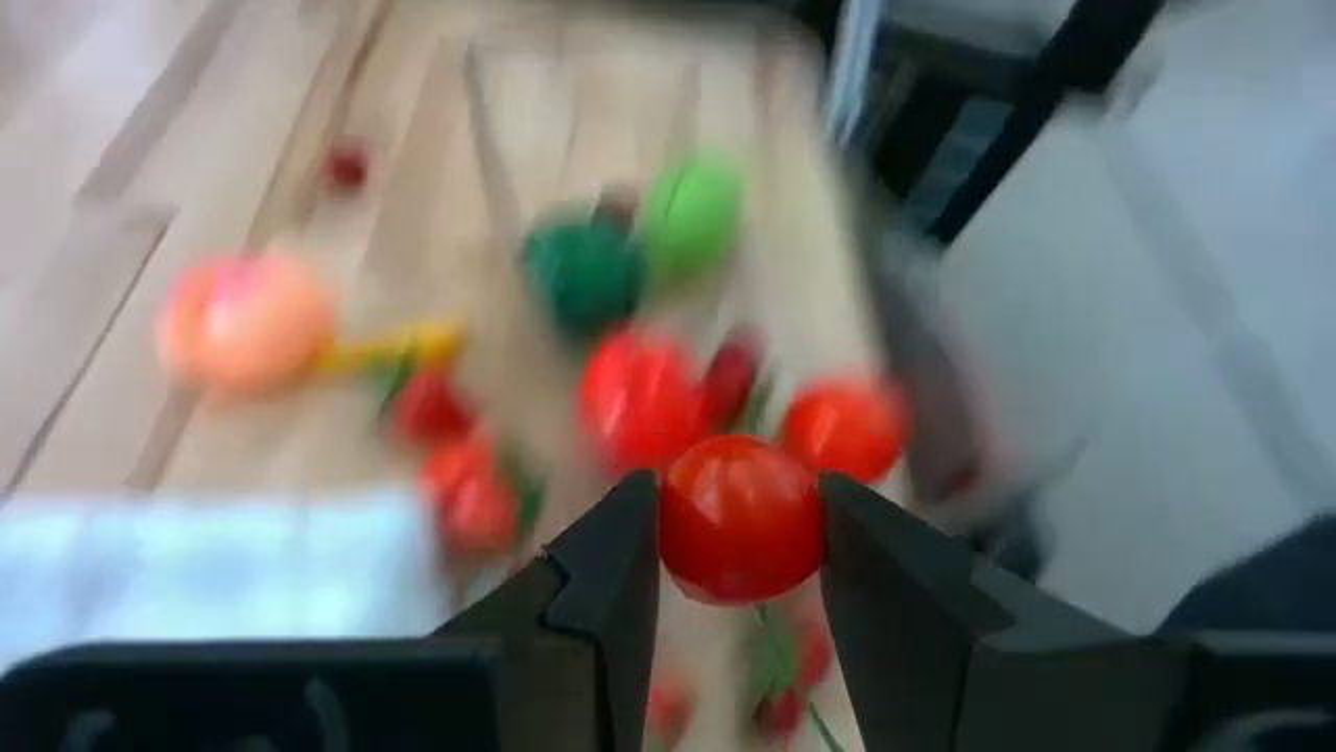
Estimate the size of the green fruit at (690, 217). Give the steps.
Actual span ≈ 5.9 cm
Edges: (690, 161), (690, 274)
Span in the image = 274 − 161 = 113 px
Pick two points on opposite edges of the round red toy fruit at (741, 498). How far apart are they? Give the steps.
Actual span ≈ 2.5 cm
Edges: (741, 437), (741, 604)
Span in the image = 604 − 437 = 167 px
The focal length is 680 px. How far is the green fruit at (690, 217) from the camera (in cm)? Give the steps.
Depth = focal length × actual span ÷ span in the image = 680 × 5.9 ÷ 113 = 35.5 cm
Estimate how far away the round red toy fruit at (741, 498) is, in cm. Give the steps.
Depth = focal length × actual span ÷ span in the image = 680 × 2.5 ÷ 167 = 10.2 cm
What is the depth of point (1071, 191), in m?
2.20
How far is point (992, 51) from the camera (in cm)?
56.9
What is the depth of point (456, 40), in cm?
44.8
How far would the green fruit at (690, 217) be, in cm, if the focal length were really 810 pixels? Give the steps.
Depth = focal length × actual span ÷ span in the image = 810 × 5.9 ÷ 113 = 42.3 cm
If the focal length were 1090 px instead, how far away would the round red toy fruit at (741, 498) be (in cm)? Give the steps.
Depth = focal length × actual span ÷ span in the image = 1090 × 2.5 ÷ 167 = 16.3 cm
